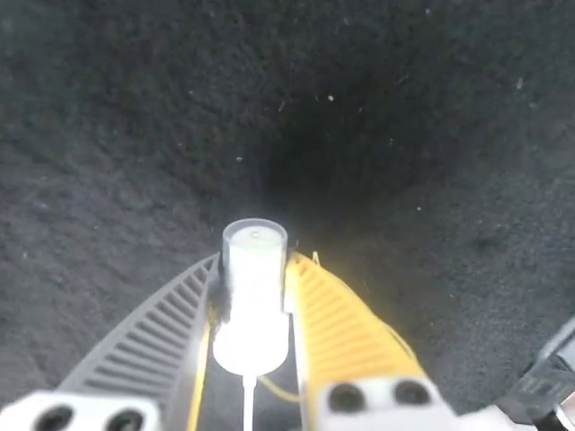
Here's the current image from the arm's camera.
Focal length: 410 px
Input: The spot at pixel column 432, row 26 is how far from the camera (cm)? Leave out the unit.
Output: 11.2
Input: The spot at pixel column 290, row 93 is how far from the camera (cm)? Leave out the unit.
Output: 12.0
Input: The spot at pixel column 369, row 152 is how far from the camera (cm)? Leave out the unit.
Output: 13.0
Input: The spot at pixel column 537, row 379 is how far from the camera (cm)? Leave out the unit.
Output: 19.5
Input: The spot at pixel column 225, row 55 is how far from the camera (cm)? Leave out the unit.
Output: 11.4
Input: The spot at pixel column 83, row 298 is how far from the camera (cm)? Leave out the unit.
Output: 15.5
